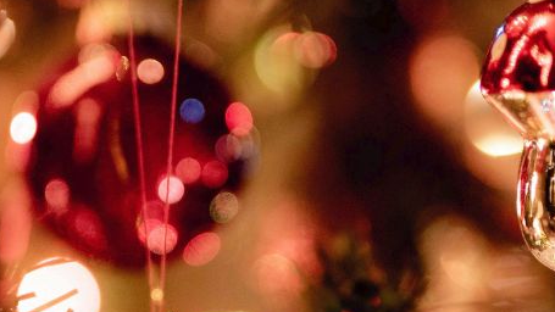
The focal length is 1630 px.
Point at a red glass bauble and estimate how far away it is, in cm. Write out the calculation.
Location: (107, 154)
Endpoints: (27, 173), (251, 132)
Size in the image = √((251 − 27)² + (173 − 132)²) = 228 px
True size ≈ 6.3 cm
Distance = focal length × true size / size in the image = 1630 × 6.3 / 228 = 45.0 cm
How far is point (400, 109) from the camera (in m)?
0.524
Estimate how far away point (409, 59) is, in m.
0.522
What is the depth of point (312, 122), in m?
0.532
